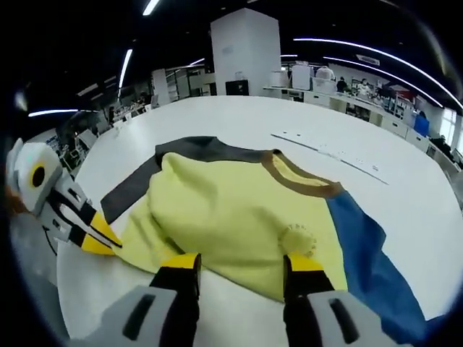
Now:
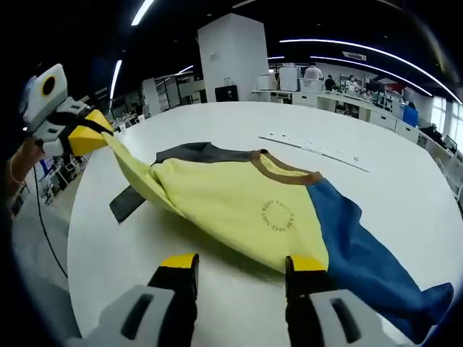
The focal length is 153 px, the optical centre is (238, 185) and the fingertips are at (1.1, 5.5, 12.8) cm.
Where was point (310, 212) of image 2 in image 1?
[331, 232]
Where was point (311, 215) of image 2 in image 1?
[331, 237]
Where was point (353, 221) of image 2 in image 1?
[376, 247]
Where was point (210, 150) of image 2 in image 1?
[216, 145]
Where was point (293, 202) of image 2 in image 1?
[311, 218]
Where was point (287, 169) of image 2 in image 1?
[304, 176]
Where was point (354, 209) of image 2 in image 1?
[378, 231]
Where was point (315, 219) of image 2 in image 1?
[336, 242]
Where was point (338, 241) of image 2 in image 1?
[359, 270]
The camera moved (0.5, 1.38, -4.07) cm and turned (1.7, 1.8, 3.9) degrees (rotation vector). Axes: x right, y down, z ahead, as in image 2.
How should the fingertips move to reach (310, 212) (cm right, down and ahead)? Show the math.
Same point in image 1: (331, 232)
Lens distortion: too large to triangulate
Depth by eye ~ 17.5 cm
Right of the camera ~ 9.0 cm
Down from the camera ~ 3.4 cm
From the fingertips = (right, down, depth) - fingertips = (9.0, 3.4, 17.5) - (1.1, 5.5, 12.8) = (7.9, -2.1, 4.7) cm
Between the fingers? no
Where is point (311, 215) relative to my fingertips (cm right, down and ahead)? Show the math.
Same point in image 1: (331, 237)
Lens distortion: too large to triangulate
Depth by eye ~ 16.9 cm
Right of the camera ~ 8.8 cm
Down from the camera ~ 3.8 cm
From the fingertips = (right, down, depth) - fingertips = (8.8, 3.8, 16.9) - (1.1, 5.5, 12.8) = (7.7, -1.7, 4.1) cm
Between the fingers? no
